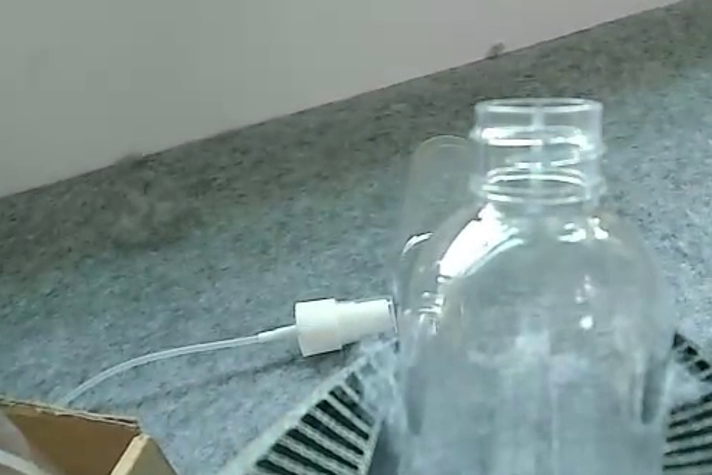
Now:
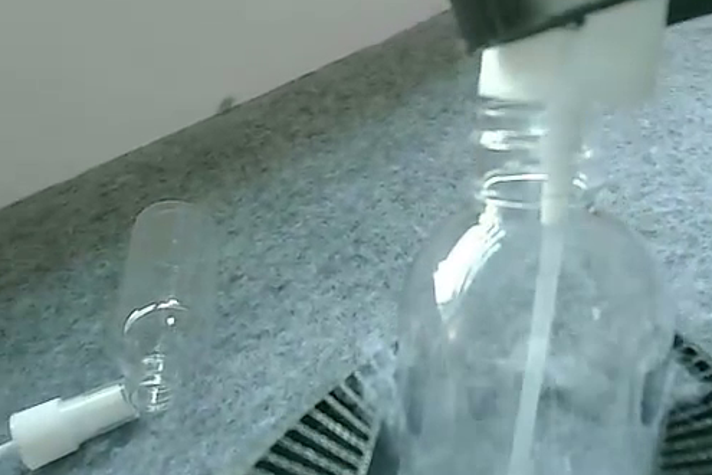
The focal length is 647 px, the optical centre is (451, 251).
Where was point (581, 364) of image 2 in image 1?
moved
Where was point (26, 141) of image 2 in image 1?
[321, 57]
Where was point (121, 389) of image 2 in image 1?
[389, 304]
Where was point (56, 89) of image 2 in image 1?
[357, 12]
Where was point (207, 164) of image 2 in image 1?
[474, 107]
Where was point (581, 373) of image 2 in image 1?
moved
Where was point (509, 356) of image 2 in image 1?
moved
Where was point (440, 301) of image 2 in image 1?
moved
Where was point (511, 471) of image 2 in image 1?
moved
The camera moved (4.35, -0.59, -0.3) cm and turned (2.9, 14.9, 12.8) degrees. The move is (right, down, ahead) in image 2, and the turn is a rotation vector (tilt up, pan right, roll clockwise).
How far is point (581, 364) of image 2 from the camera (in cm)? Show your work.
Same point in image 1: it moved, so can't triangulate
Depth ≈ 10.7 cm
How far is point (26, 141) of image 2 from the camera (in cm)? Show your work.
Same point in image 1: (321, 57)
Lens distortion: small
Without the rotation = (321, 57) rotated by (-2.9, -14.9, -12.8) degrees = (95, 131)
Shift in x = 95 - 26 = 69 px
Pixels from centre = 95 - 451 = -356 px
Depth = (focal length · move right - pixels from centre · move ahead) / shift = (647 · 4.35 - (-356) · (-0.3)) / 69 = (2814.45 - 106.8) / 69 = 2707.65 / 69 = 39.2 cm
